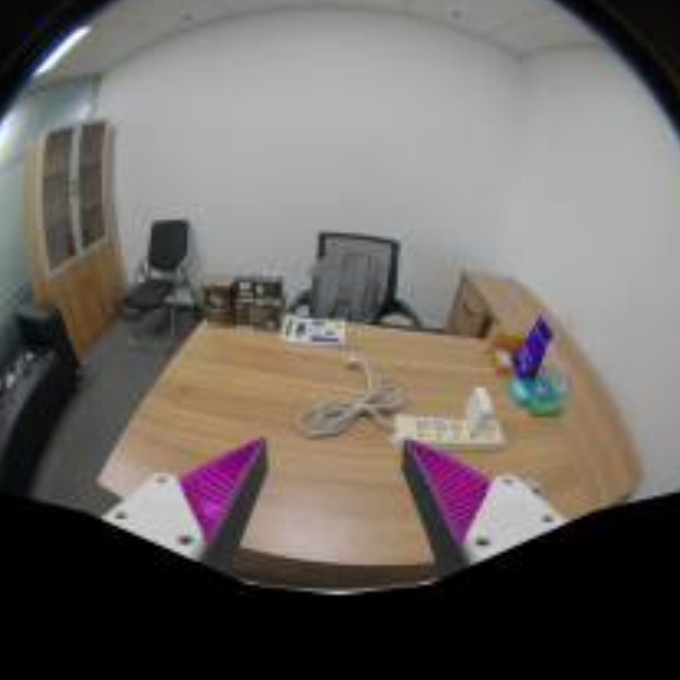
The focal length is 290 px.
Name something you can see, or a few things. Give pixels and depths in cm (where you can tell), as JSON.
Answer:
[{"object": "tall wooden cabinet", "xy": [77, 231]}, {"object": "black office chair", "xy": [389, 257], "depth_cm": 138.4}, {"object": "white power strip", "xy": [448, 428], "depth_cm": 58.4}, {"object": "big wooden table", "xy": [234, 389], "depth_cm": 66.4}, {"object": "pale cable", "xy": [362, 405]}]

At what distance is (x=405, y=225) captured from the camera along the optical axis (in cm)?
176.2

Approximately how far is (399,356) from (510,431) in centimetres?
39.3

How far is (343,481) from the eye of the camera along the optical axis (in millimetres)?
499

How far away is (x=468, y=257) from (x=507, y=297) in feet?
2.133

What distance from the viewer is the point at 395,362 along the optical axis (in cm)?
81.3

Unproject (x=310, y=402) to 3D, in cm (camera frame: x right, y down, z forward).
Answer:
(-6.9, 14.6, 66.1)

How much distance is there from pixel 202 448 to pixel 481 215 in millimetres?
2021

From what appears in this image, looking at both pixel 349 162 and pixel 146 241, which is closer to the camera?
pixel 349 162

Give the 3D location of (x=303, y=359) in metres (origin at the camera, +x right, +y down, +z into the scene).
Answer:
(-0.099, 0.054, 0.785)

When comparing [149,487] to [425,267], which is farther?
[425,267]

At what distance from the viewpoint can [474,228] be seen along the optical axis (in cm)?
172.9

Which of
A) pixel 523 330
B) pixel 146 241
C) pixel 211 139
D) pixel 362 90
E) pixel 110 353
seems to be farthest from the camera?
pixel 146 241

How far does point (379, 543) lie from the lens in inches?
15.63

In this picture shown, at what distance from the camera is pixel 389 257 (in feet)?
4.542

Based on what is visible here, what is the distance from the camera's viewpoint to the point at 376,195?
5.447ft

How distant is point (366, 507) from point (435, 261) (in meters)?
1.780

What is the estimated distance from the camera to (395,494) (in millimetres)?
482
